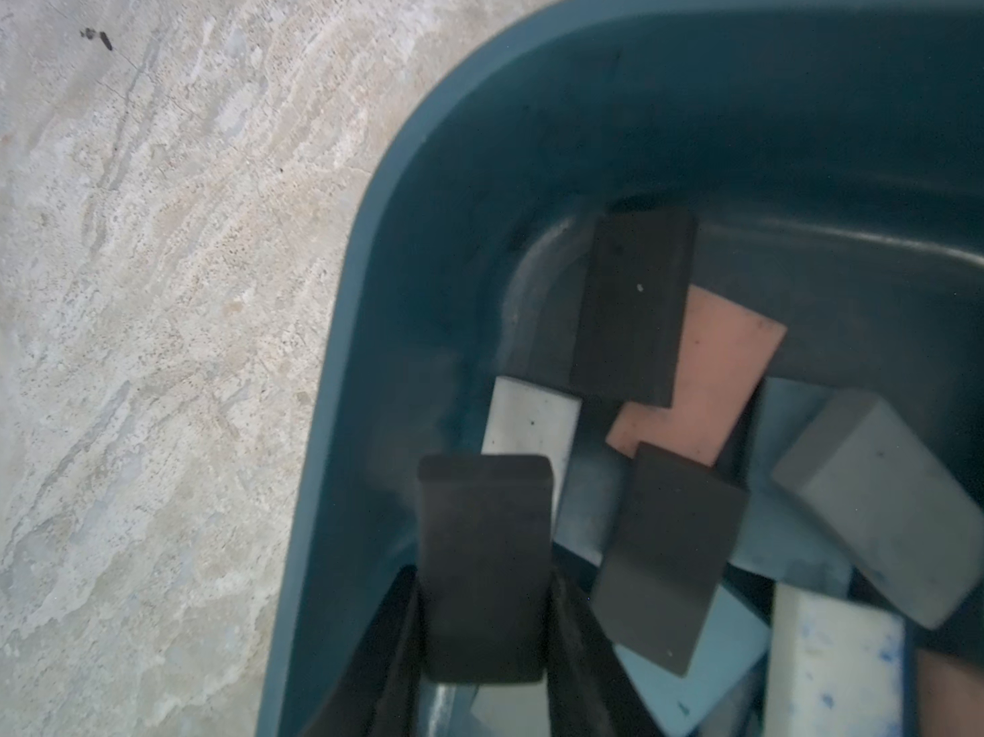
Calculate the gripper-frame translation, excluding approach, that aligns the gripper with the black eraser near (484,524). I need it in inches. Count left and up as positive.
+0.0, +0.9
